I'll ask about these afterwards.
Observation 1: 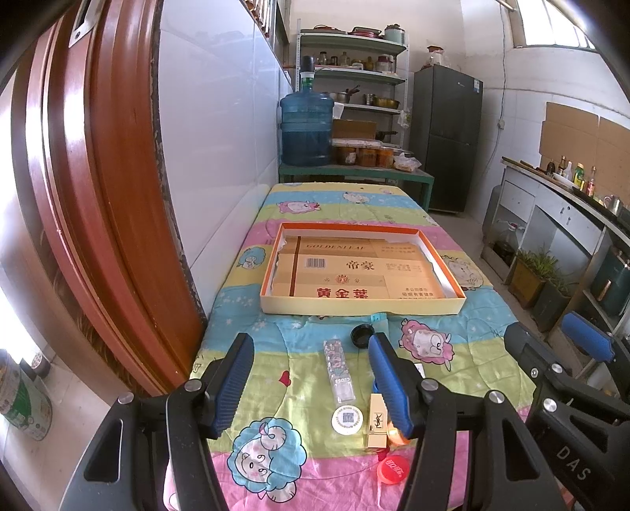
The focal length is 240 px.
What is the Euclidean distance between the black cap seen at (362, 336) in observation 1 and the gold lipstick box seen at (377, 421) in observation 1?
They're about 4.4 inches apart.
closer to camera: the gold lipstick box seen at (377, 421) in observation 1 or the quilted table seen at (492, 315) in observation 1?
The gold lipstick box is closer to the camera.
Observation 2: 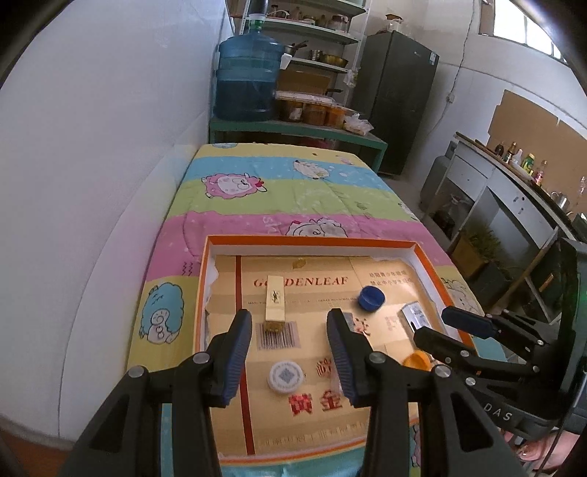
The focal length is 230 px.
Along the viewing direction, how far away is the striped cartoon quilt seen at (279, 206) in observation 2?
Close to 14.6 inches.
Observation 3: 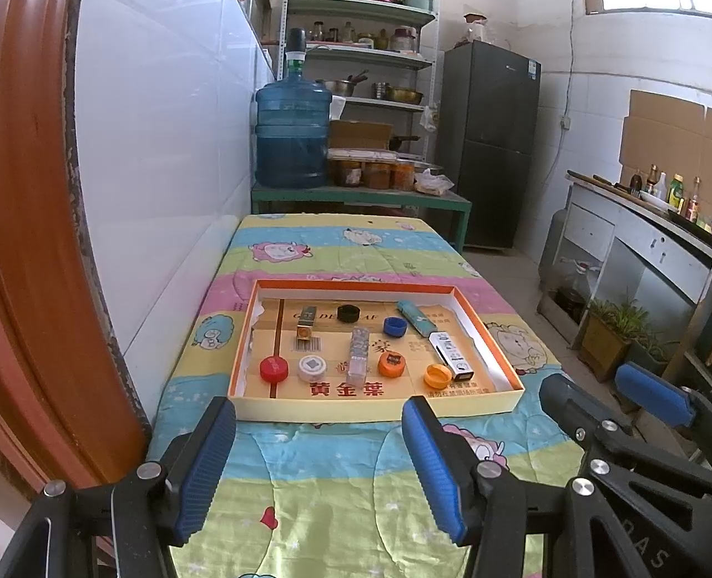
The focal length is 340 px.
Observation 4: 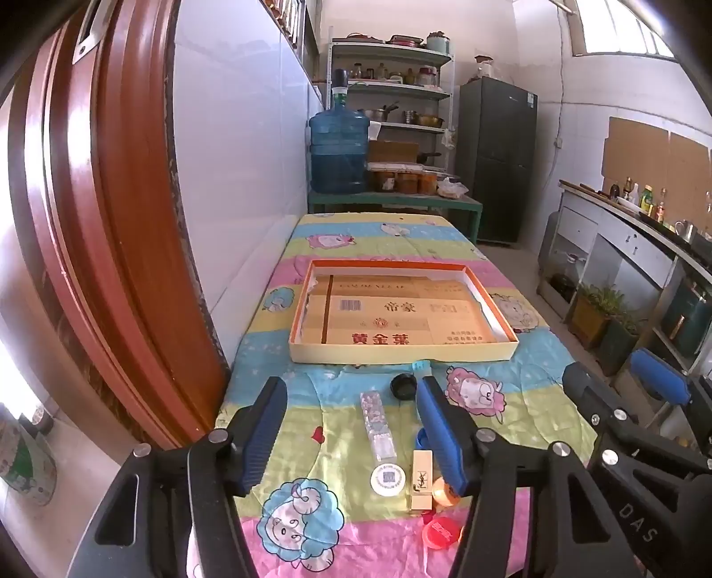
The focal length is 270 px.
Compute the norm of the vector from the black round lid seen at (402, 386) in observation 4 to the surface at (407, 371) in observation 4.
About 1.3 inches apart.
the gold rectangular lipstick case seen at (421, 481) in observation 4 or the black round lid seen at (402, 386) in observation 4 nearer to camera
Pretty sure it's the gold rectangular lipstick case.
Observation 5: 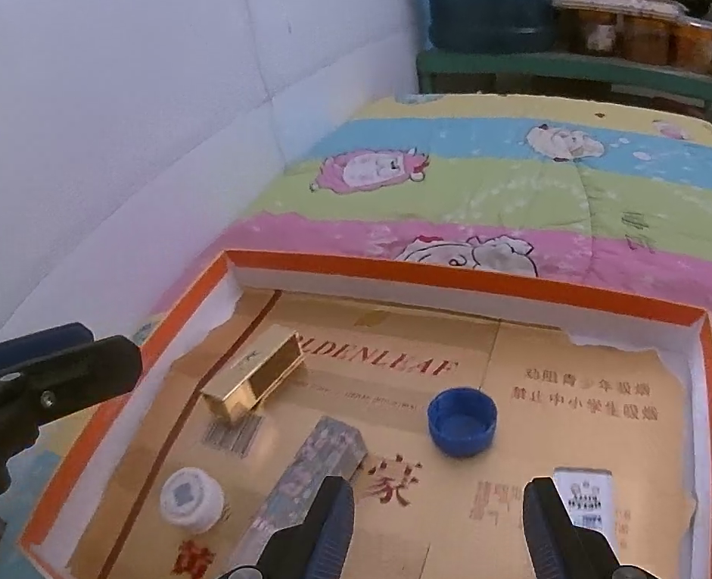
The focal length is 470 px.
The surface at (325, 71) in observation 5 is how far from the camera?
I'd say 22.3 inches.
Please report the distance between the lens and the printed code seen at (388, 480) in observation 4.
Close to 8.0 inches.
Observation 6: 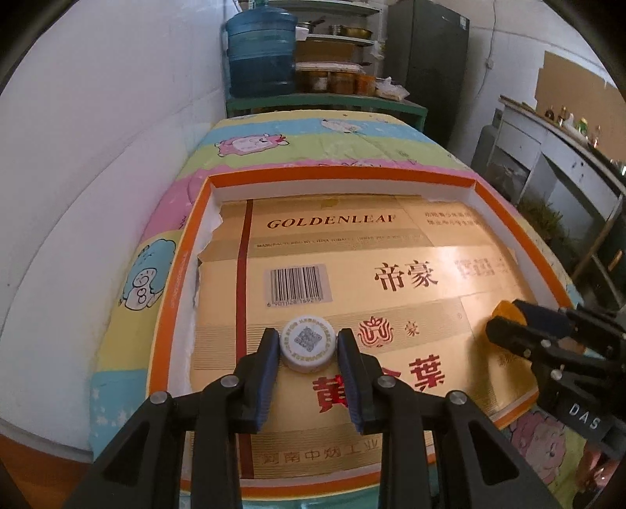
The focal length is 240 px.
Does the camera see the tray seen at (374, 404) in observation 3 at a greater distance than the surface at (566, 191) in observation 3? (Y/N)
N
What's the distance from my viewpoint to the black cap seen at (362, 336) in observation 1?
It's about 11.2 inches away.
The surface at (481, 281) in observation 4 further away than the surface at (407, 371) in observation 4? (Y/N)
Y
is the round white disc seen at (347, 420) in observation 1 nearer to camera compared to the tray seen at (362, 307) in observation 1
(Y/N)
Y
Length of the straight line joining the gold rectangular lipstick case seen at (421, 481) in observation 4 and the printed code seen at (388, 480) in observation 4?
~1.1 inches
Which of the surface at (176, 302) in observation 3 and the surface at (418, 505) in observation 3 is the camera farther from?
I think the surface at (176, 302) in observation 3.
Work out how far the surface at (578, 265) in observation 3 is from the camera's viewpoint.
Looks like 56.7 inches.
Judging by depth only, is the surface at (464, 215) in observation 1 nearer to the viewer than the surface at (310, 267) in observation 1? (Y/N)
N
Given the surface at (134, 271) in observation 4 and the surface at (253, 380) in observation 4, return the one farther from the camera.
The surface at (253, 380) in observation 4.
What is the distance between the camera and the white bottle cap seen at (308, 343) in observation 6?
About 4.5 inches from the camera.
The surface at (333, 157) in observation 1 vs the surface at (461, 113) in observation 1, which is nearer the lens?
the surface at (333, 157) in observation 1
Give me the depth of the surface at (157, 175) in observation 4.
It's 6.4 inches away.
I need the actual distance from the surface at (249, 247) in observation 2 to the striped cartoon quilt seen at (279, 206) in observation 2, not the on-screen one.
About 5.2 inches, straight-line.
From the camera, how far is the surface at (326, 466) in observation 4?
That's 8.7 inches.
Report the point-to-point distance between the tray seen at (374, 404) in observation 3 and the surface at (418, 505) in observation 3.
I get 3.9 inches.
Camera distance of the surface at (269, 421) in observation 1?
The camera is 8.0 inches from the surface at (269, 421) in observation 1.
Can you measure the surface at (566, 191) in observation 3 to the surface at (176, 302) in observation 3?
Best guess: 94.4 inches.
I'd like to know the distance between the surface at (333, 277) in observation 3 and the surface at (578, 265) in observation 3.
Best guess: 57.6 inches.
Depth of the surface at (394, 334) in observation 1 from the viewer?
Around 11.8 inches.
